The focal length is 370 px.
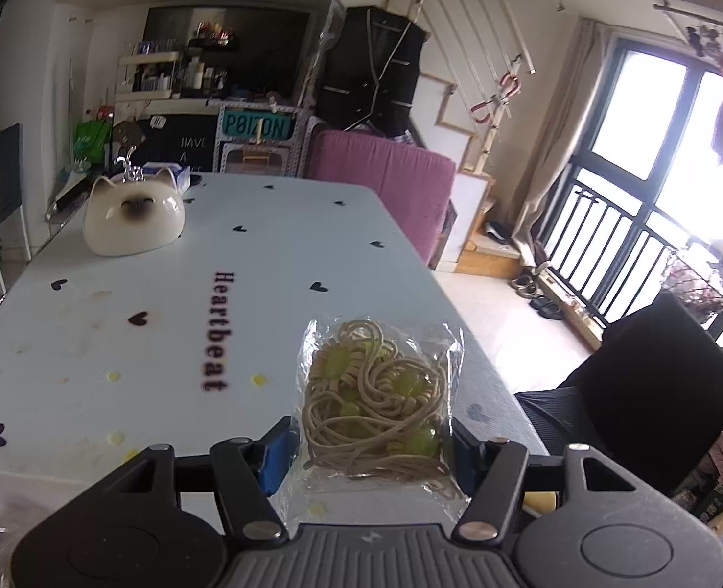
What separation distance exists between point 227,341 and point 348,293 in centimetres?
19.8

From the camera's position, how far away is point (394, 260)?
2.139 ft

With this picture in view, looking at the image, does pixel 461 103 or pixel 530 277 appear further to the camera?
pixel 530 277

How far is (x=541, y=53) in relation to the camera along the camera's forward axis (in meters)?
2.042

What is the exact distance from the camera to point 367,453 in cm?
12.6

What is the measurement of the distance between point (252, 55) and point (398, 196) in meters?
1.211

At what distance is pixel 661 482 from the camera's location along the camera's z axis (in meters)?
0.661

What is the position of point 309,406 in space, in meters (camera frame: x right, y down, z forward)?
(-0.021, 0.046, 0.143)

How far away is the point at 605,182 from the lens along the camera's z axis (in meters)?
2.107

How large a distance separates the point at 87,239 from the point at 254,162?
1.361 metres

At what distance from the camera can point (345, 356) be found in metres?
0.158

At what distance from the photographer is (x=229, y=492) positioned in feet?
0.223

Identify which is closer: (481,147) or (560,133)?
(481,147)

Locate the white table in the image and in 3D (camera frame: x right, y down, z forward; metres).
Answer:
(175, 349), at (-0.203, 0.055, 0.358)

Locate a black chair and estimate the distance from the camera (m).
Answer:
(664, 398), 0.719 m

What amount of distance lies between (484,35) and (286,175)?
1.348 metres

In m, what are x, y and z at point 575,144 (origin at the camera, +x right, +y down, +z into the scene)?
(1.554, -1.161, 2.210)

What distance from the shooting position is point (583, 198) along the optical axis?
7.527 feet

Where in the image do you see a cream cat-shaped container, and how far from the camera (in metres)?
[133, 222], 0.460 metres

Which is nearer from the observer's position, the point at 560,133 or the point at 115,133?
the point at 115,133

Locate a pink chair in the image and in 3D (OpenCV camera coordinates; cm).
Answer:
(381, 178), at (9.3, -57.2, 173.7)
